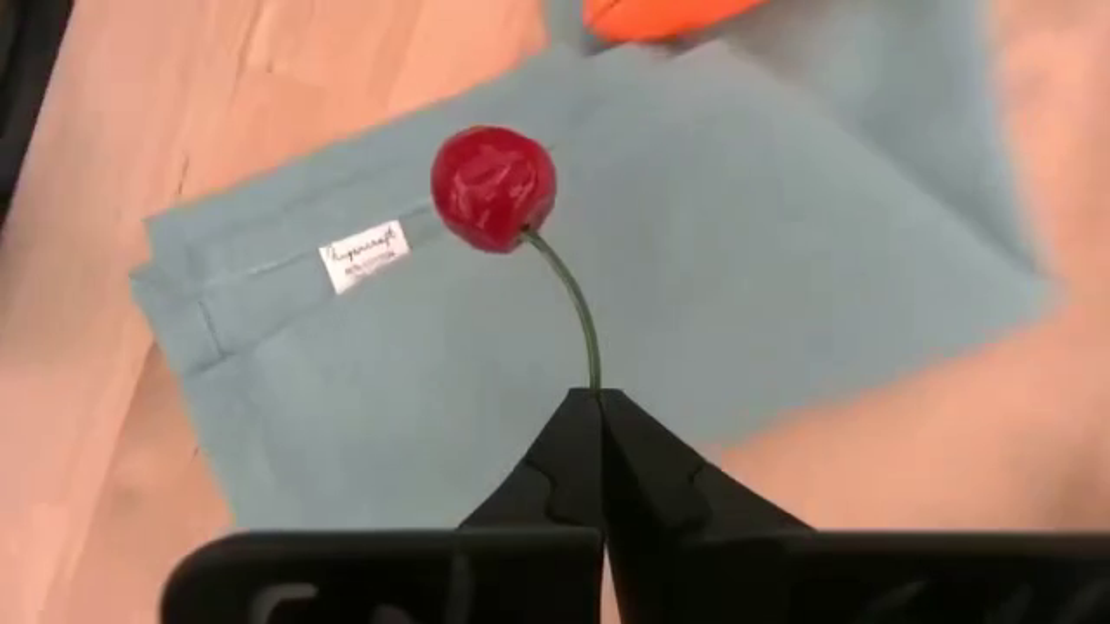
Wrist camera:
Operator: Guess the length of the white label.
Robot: 2.6 cm
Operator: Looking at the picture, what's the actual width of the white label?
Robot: 1.3 cm
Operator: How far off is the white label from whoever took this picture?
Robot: 17.2 cm
